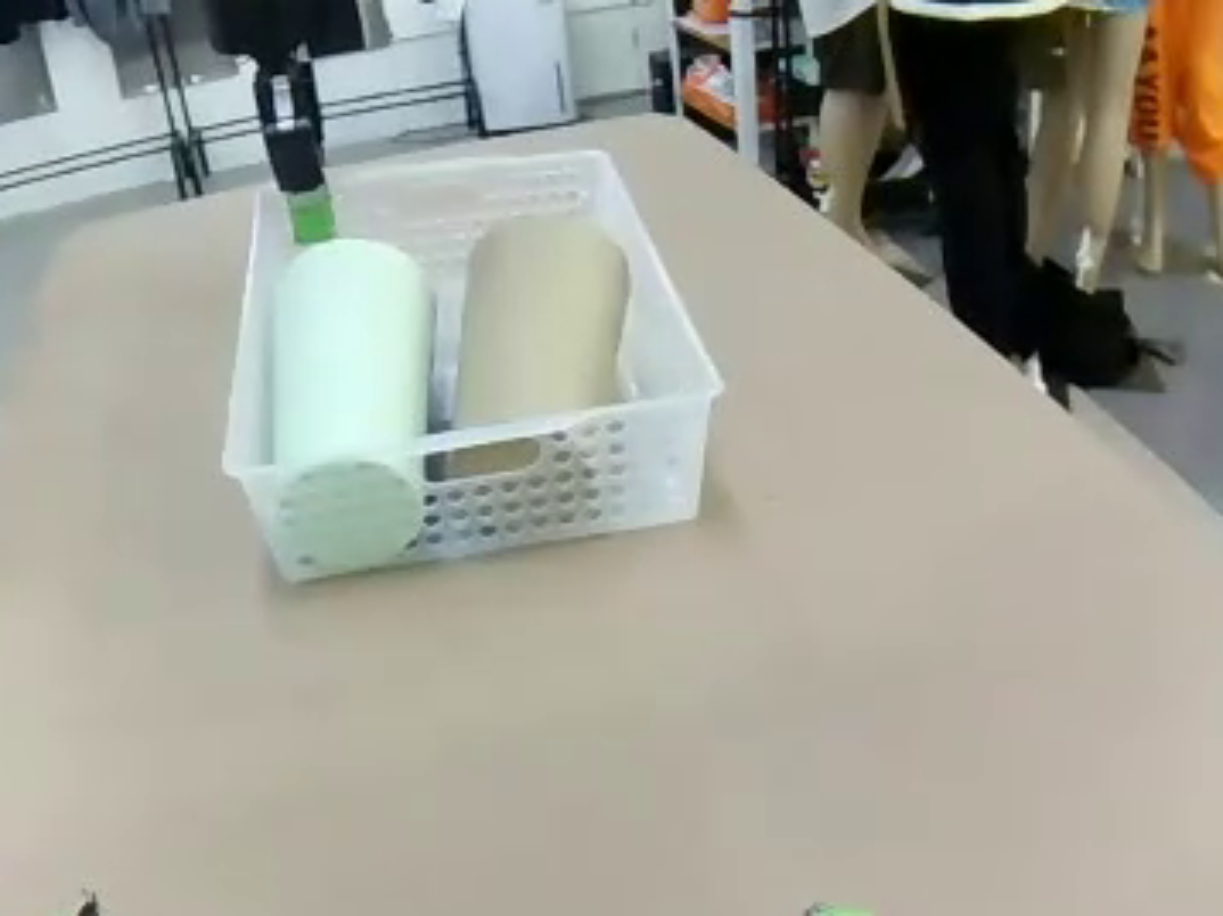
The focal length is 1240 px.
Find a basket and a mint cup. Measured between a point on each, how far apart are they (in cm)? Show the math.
Basket: at (626, 449), depth: about 52.0 cm
Mint cup: at (350, 398), depth: about 52.9 cm
Difference across the image: about 12.0 cm
Depth difference = 52.9 - 52.0 = 0.9 cm
Total distance = sqrt(difference across the image^2 + depth difference^2) = sqrt(12.0^2 + 0.9^2) = 12.0 cm
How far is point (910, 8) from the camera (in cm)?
176.5
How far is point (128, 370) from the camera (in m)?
0.80
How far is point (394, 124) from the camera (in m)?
4.10
